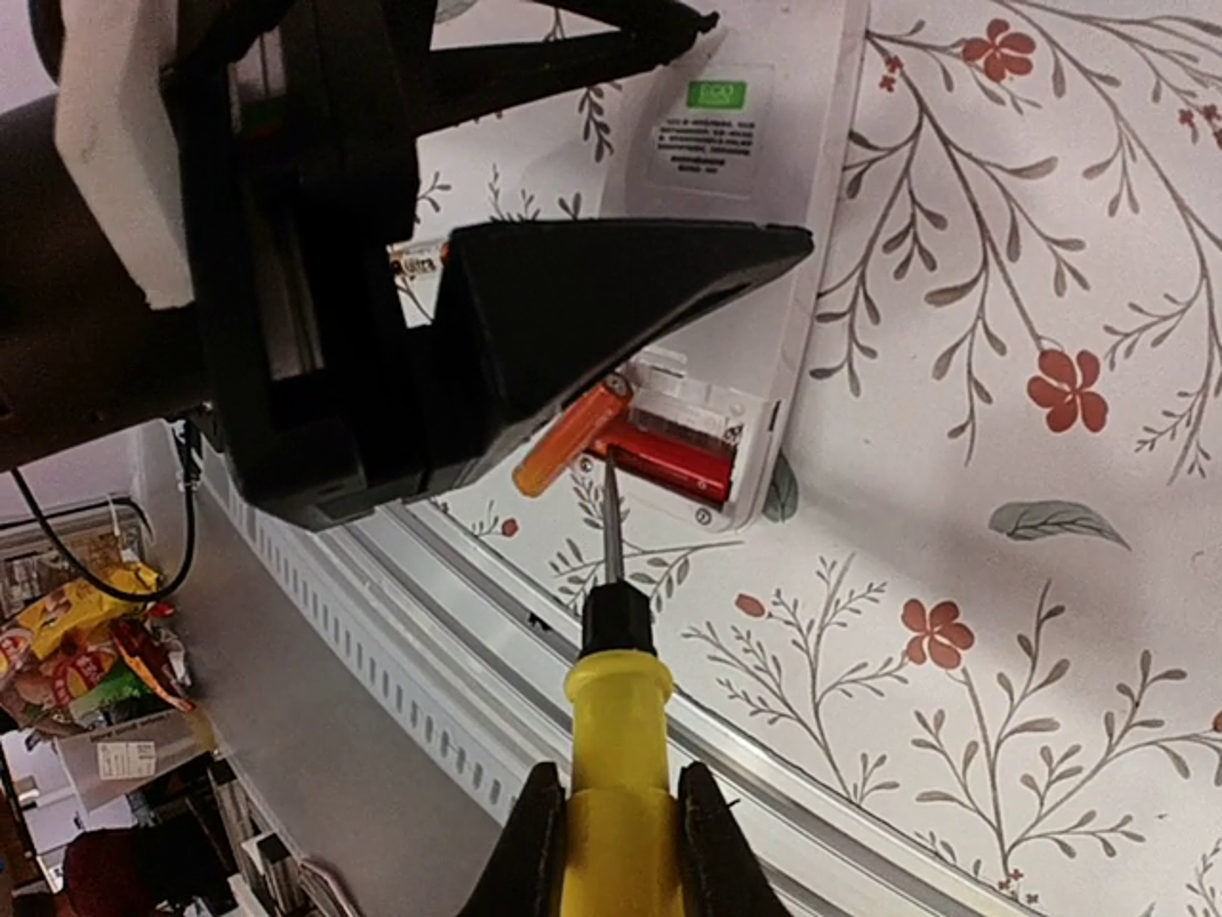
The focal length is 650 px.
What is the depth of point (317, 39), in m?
0.063
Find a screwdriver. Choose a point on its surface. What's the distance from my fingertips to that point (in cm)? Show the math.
Where the fingertips would meet: pixel (623, 789), depth ≈ 9.3 cm
Screwdriver: pixel (621, 845), depth ≈ 7.2 cm
Ahead = object depth - fingertip depth = 7.2 - 9.3 = -2.1 cm
Right of the fingertips ≈ -0.1 cm
Down from the fingertips ≈ -0.4 cm
Straight-line distance = sqrt(ahead^2 + right^2 + down^2) = sqrt((-2.1)^2 + (-0.1)^2 + (-0.4)^2) = 2.1 cm
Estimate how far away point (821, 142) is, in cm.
11.8
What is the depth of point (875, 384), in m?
0.137
